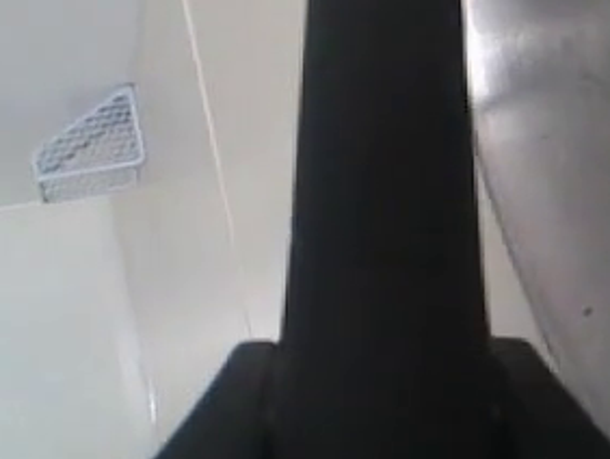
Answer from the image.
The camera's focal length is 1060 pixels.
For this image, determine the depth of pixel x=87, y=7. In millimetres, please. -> I'd estimate 885 mm.
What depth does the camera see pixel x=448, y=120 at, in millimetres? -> 101 mm from the camera.
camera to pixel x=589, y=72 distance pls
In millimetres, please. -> Depth: 210 mm.
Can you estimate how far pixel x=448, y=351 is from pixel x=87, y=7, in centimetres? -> Straight line: 84.0 cm.
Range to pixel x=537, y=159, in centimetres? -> The depth is 23.5 cm.
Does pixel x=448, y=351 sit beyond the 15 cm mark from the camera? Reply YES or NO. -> NO
